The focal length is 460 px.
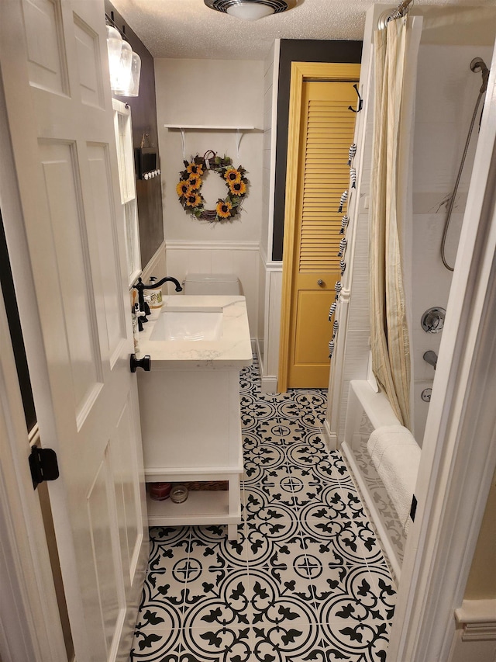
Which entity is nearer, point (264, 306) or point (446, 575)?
point (446, 575)

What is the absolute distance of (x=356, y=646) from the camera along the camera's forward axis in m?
1.65

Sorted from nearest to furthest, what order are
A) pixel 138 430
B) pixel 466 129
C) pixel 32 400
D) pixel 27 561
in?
pixel 27 561 → pixel 32 400 → pixel 138 430 → pixel 466 129

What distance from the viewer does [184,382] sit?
189cm

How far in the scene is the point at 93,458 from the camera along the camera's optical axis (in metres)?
1.16

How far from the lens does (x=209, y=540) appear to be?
2113 millimetres

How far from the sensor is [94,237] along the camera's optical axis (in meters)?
1.17

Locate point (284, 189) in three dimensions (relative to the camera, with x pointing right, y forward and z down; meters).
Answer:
(0.24, 3.04, -0.94)

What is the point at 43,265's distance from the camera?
84 cm

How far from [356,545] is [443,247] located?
4.92 ft

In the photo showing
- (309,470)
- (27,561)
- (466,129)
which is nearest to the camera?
(27,561)

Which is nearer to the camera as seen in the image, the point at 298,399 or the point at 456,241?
the point at 456,241

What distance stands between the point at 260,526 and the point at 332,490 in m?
0.48

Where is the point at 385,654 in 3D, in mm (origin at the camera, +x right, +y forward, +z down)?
(490, 1624, 1151)

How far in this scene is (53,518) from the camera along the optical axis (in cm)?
99

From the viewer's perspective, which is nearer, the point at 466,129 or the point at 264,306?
the point at 466,129

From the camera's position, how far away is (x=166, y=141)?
348 centimetres

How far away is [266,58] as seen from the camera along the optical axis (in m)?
3.18

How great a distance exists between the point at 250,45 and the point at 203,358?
2220 millimetres

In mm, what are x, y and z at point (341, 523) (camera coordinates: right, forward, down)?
(455, 2221, 936)

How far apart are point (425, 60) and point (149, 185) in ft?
5.79

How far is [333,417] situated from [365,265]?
0.94 metres

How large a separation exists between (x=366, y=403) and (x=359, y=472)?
0.40 m
